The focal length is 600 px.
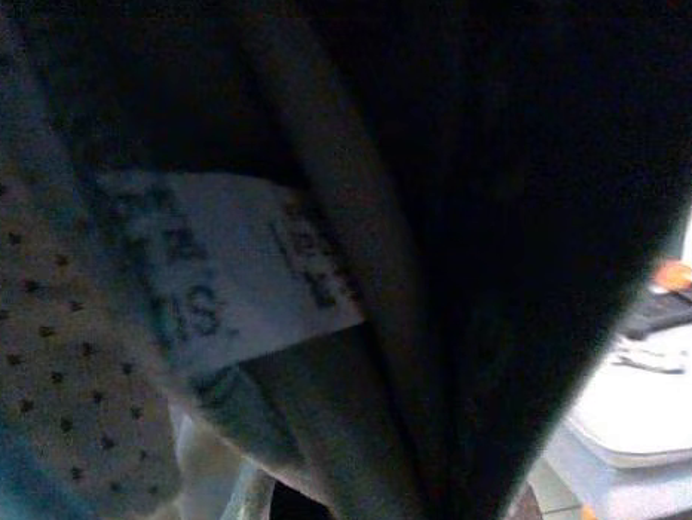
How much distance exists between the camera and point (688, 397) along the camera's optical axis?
0.830 meters

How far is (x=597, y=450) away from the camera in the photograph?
870mm

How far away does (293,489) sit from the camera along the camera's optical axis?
66mm

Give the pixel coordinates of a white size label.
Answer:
(222, 286)

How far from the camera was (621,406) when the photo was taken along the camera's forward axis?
0.832m

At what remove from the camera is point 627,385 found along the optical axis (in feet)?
2.827

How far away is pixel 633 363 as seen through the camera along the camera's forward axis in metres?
0.900

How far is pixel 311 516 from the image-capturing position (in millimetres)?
67

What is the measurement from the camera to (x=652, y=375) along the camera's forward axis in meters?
0.872

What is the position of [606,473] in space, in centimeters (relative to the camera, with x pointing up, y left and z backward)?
(-30.7, -37.6, -86.3)
